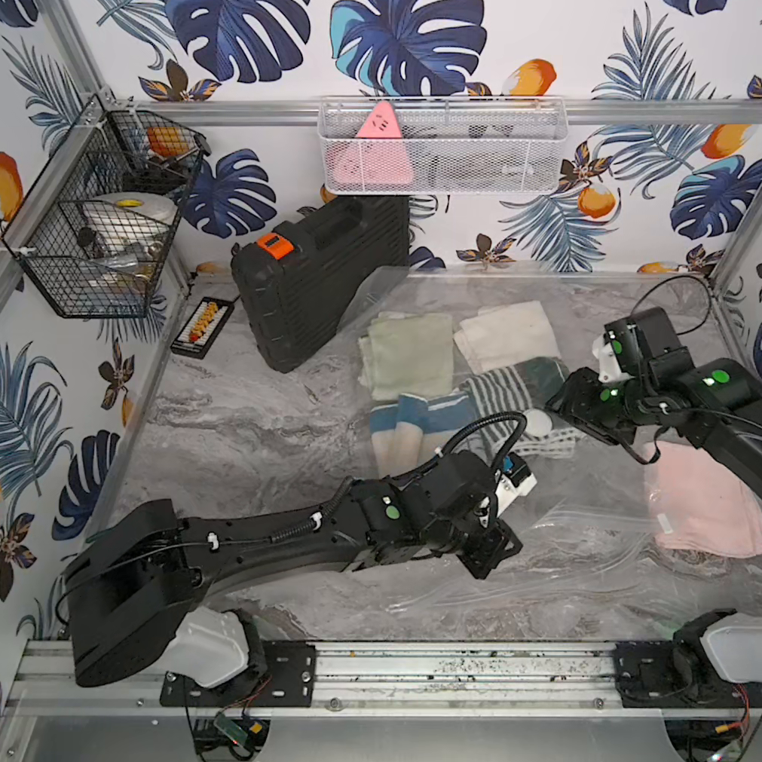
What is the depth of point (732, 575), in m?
0.844
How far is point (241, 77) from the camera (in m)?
0.921
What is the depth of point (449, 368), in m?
1.044
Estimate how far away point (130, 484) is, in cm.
94.3
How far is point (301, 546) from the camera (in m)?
0.506
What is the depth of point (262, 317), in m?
0.924
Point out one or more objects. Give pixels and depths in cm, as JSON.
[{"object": "white folded towel", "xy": [500, 335], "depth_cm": 111.8}, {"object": "black wire basket", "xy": [93, 237], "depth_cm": 85.7}, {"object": "black plastic tool case", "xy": [300, 281], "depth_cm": 93.1}, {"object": "pink triangle object", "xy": [378, 154], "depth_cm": 90.6}, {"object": "small black orange box", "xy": [197, 336], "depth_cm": 111.1}]
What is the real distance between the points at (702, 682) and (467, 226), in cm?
86.1
